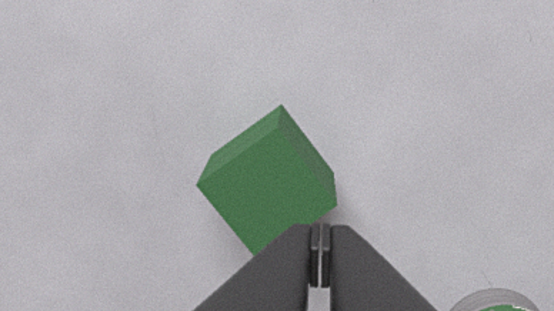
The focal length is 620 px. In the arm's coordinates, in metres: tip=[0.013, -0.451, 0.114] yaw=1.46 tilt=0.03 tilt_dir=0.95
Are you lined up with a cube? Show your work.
Cube: pixel (269, 180)
Going straight down, the gripper lands at: (316, 125)
Error right in the picture ≈ -0.019 m
Error up in the picture ≈ -0.012 m
Picture right, in the arm's axes = (cos(yaw), sin(yaw)) = (cos(1.46), sin(1.46)) = (0.111, 0.994)
Picture up, in the arm's axes = (-sin(yaw), cos(yaw)) = (-0.994, 0.111)
Move = error right · picture right + error up · picture up = -0.019 · (0.111, 0.994) + (-0.012) · (-0.994, 0.111) = (0.010, -0.020) m
Goal = tip + move = (0.013, -0.451) + (0.010, -0.020) = (0.023, -0.471) m
Length of the move = √(0.010² + (-0.020)²) = 0.022 m
Lined up (within 0.02 m)? 0.022 ≥ 0.02, so no
